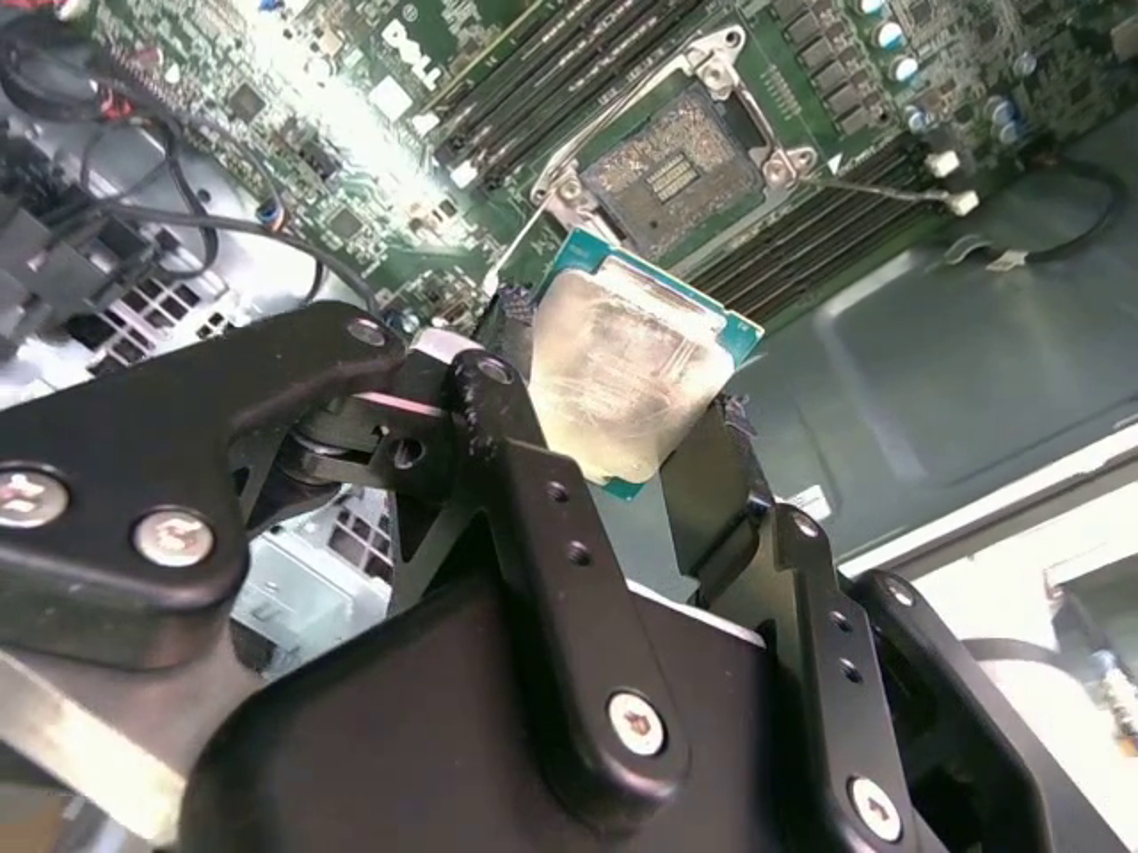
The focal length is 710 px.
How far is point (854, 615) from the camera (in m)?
0.10
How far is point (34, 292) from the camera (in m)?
0.24
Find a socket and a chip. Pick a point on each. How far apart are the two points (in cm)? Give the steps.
Socket: pixel (685, 169), depth: about 28.7 cm
Chip: pixel (632, 363), depth: about 14.3 cm
Offset across the image: about 9.8 cm
Depth offset = 28.7 - 14.3 = 14.4 cm
Total distance = sqrt(offset across the image^2 + depth offset^2) = sqrt(9.8^2 + 14.4^2) = 17.4 cm
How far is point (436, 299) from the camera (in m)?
0.33
